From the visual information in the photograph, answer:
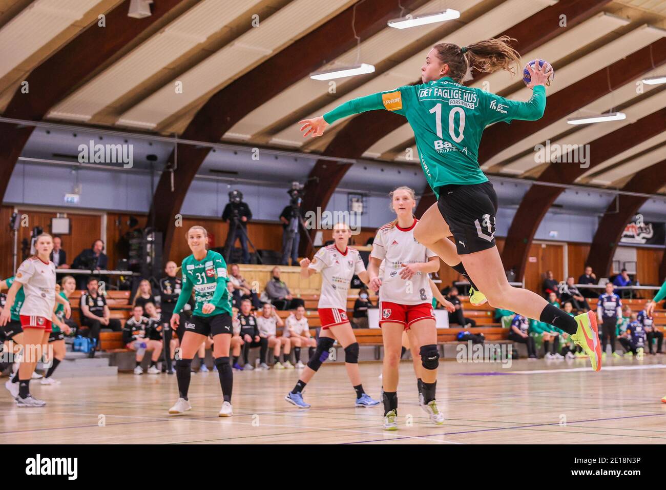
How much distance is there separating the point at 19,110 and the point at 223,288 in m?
12.4

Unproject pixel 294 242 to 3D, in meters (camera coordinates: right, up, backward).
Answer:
(-1.09, 0.07, -23.02)

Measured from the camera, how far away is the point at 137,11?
48.1ft

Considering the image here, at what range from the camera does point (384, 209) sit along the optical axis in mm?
26938

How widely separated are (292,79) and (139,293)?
6.07 meters

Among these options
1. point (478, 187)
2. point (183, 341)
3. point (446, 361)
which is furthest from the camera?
point (446, 361)

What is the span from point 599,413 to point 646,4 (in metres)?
15.4

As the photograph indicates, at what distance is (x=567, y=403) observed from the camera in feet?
28.3

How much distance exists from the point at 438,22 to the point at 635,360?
10.4 metres

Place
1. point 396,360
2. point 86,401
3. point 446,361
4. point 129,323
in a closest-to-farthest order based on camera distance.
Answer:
point 396,360, point 86,401, point 129,323, point 446,361

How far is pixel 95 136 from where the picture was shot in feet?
67.1

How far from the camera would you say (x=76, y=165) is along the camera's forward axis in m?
21.0

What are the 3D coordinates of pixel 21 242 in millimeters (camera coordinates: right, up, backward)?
(-7955, 72, -20594)

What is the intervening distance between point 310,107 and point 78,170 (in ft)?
20.8

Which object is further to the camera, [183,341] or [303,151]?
[303,151]

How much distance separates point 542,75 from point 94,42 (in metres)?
12.9

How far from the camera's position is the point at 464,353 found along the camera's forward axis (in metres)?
22.2

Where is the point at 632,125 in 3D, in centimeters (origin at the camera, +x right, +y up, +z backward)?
(971, 387, -2612)

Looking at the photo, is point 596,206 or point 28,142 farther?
point 596,206

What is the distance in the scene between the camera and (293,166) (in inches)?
947

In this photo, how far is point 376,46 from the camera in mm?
19094

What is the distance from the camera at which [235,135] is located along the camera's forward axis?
22344 millimetres
